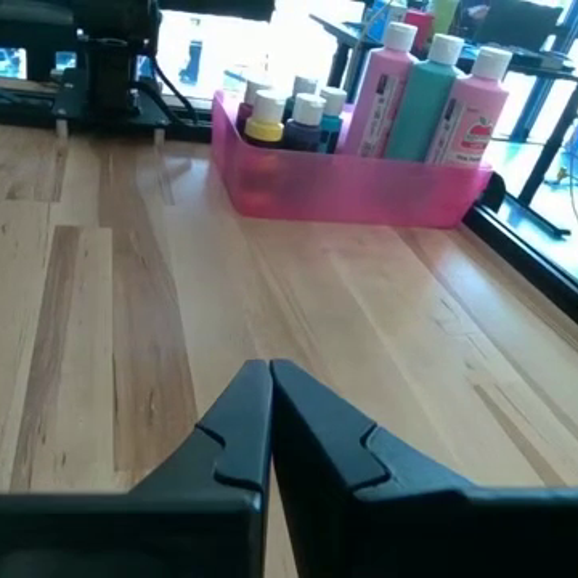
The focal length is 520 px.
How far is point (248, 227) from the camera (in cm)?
45.9
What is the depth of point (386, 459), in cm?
6.4
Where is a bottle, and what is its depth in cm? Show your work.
Location: (479, 95)
Opposite edges: (448, 99), (499, 119)
Size in the image = √((499 - 448)² + (119 - 99)²) = 55 px
Physical size ≈ 4.7 cm
Depth = focal length × physical size / size in the image = 520 × 4.7 / 55 = 44.4 cm
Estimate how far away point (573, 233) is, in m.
2.709
